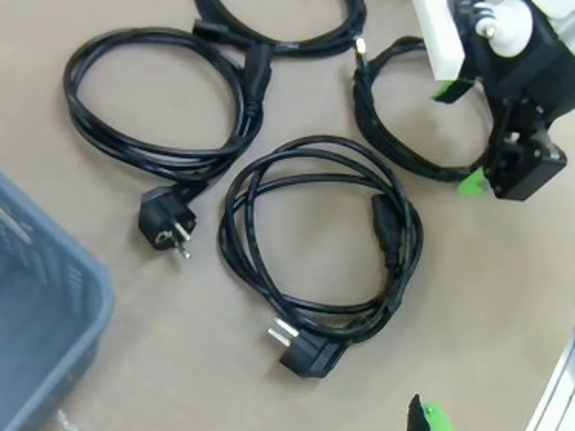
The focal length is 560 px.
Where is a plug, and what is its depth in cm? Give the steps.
Position in the image: (310, 354)
Edge pixels: (294, 372), (309, 333)
Size in pixels = √((309 - 294)² + (372 - 333)²) = 42 px
True size ≈ 2.8 cm
Distance from the camera = focal length · true size / size in pixels = 560 · 2.8 / 42 = 37.3 cm
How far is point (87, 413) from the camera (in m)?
0.357
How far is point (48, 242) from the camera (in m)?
0.267
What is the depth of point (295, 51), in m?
0.460
